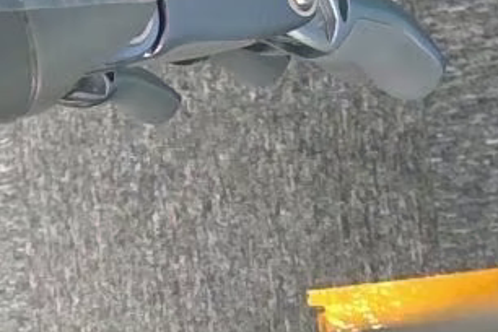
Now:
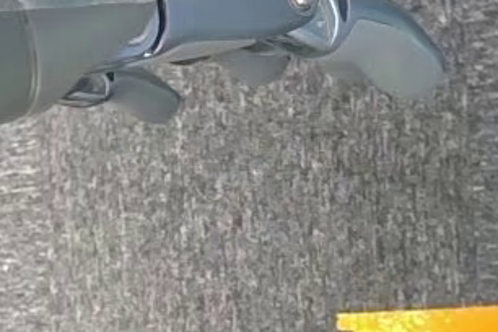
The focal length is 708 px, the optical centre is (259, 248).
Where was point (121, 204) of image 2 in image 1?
[94, 196]
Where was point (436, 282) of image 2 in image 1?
[401, 253]
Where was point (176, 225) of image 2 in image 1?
[148, 213]
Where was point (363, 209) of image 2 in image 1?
[327, 187]
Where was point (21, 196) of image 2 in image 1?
out of view
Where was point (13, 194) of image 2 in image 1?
out of view
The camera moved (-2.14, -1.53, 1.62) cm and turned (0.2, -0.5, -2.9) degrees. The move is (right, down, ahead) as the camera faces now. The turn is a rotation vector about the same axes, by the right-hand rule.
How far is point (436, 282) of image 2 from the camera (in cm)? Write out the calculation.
In image 1: (401, 253)
Lens distortion: small
With the camera's turn undone = (401, 253) rotated by (-0.2, 0.5, 2.9) degrees = (407, 263)
Shift in x = 407 - 436 = -29 px
Pixels from centre = 407 - 259 = 148 px
Depth = (focal length * move right - pixels from centre * move ahead) / shift = (708 * (-2.14) - 148 * 1.62) / (-29) = (-1515.12 - 239.76) / (-29) = -1754.88 / (-29) = 60.5 cm
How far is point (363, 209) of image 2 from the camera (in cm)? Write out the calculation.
In image 1: (327, 187)
Lens distortion: small
With the camera's turn undone = (327, 187) rotated by (-0.2, 0.5, 2.9) degrees = (336, 193)
Shift in x = 336 - 363 = -27 px
Pixels from centre = 336 - 259 = 77 px
Depth = (focal length * move right - pixels from centre * move ahead) / shift = (708 * (-2.14) - 77 * 1.62) / (-27) = (-1515.12 - 124.74) / (-27) = -1639.86 / (-27) = 60.7 cm
